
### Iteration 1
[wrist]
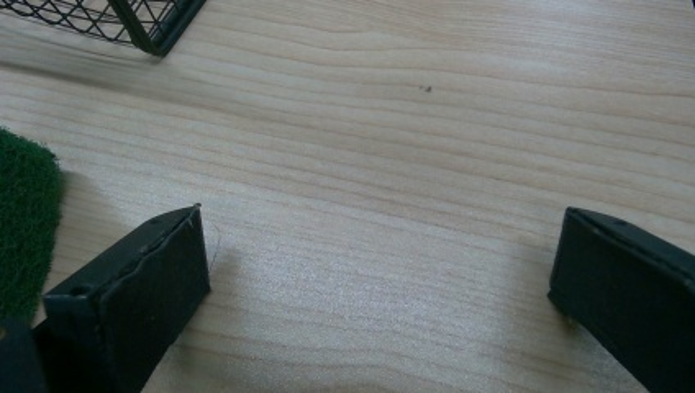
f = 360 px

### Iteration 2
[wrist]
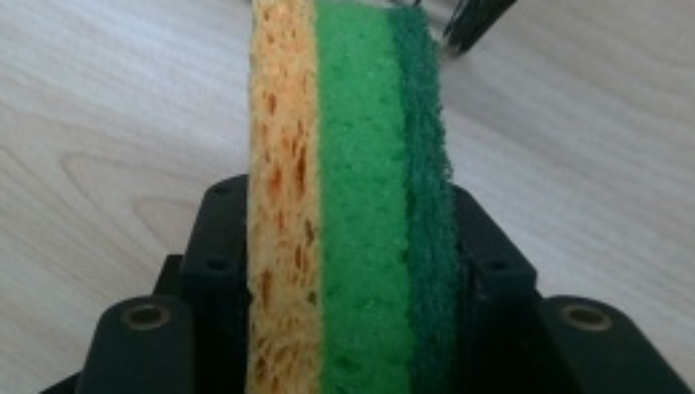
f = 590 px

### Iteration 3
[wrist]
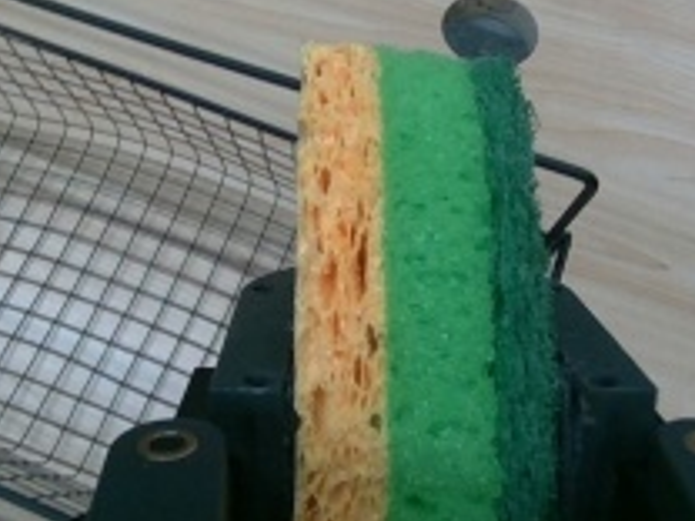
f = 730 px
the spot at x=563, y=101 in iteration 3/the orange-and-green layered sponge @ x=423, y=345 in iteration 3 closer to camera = orange-and-green layered sponge @ x=423, y=345 in iteration 3
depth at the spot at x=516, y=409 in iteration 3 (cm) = 7.0
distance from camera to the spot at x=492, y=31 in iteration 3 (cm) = 37.6
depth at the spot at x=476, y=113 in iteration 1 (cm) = 12.3
